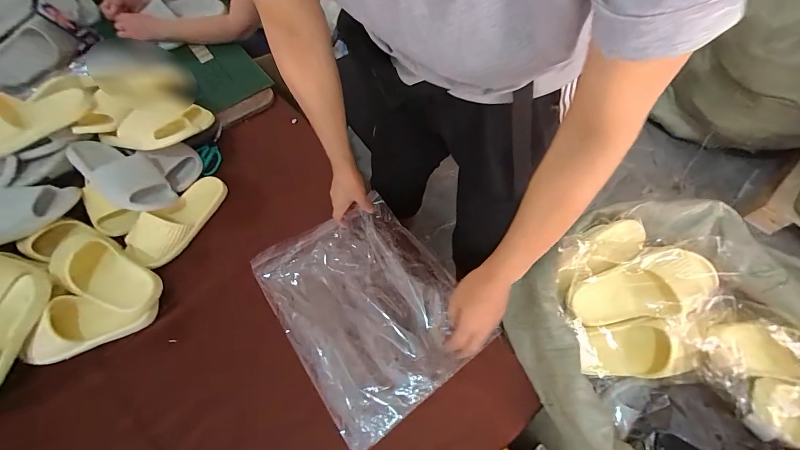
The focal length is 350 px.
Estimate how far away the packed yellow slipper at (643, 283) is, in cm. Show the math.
Opposite edges: (569, 309), (716, 270)
Physical size parallel to the image plane: about 24.6 cm
Size in the image = sqrt((716 - 569)^2 + (309 - 270)^2) = 152 px
Depth = focal length * physical size / size in the image = 350 * 24.6 / 152 = 56.6 cm
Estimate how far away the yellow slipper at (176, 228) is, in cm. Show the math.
Opposite edges: (210, 176), (138, 263)
Physical size parallel to the image plane: about 24.4 cm
Size in the image = sqrt((210 - 138)^2 + (263 - 176)^2) = 113 px
Depth = focal length * physical size / size in the image = 350 * 24.4 / 113 = 75.6 cm
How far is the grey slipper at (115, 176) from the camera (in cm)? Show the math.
Opposite edges: (78, 141), (161, 209)
Physical size parallel to the image plane: about 22.7 cm
Size in the image = sqrt((161 - 78)^2 + (209 - 141)^2) = 107 px
Depth = focal length * physical size / size in the image = 350 * 22.7 / 107 = 74.3 cm
